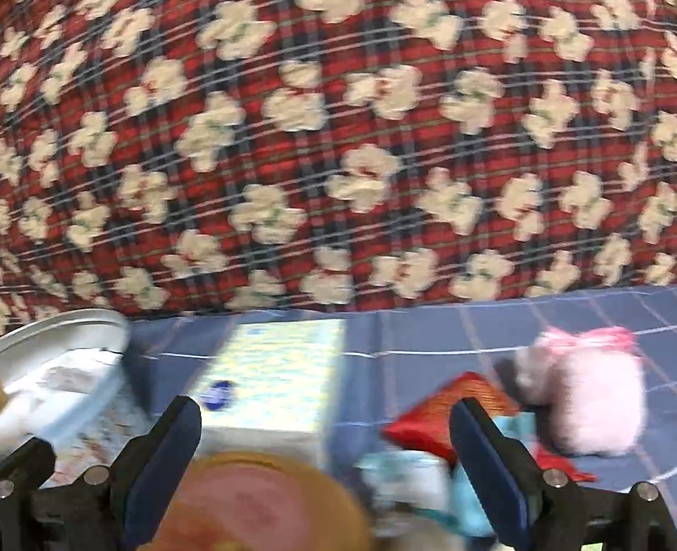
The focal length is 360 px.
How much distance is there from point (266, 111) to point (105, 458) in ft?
1.118

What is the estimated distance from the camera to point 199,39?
30.3 centimetres

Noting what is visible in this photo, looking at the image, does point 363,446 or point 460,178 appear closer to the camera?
point 363,446

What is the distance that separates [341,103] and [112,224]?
0.999ft

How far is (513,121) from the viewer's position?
34.8 cm

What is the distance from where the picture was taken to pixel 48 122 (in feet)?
1.077

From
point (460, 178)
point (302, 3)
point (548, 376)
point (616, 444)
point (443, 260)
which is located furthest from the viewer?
point (443, 260)

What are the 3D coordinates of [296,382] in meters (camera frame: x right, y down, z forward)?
(-0.025, 0.066, 0.215)

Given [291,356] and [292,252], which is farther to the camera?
[292,252]

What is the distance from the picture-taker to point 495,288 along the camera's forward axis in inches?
16.64

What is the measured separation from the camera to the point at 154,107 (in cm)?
32.8

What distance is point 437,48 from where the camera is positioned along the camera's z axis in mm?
316

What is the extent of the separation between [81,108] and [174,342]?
12.45 inches

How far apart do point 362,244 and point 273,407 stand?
245mm

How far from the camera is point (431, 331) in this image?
364mm

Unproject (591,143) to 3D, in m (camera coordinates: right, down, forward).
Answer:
(0.308, -0.166, 0.343)

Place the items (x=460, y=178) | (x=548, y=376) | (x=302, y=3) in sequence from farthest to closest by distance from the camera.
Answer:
(x=460, y=178), (x=302, y=3), (x=548, y=376)

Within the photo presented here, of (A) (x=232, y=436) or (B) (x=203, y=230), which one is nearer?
(A) (x=232, y=436)

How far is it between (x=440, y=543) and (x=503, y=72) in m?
0.418

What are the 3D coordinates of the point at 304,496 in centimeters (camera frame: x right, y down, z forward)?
(-1.4, 9.6, 13.6)

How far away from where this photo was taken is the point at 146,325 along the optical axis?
0.432 meters

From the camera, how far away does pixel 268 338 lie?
0.886 ft

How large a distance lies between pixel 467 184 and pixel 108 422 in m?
0.407
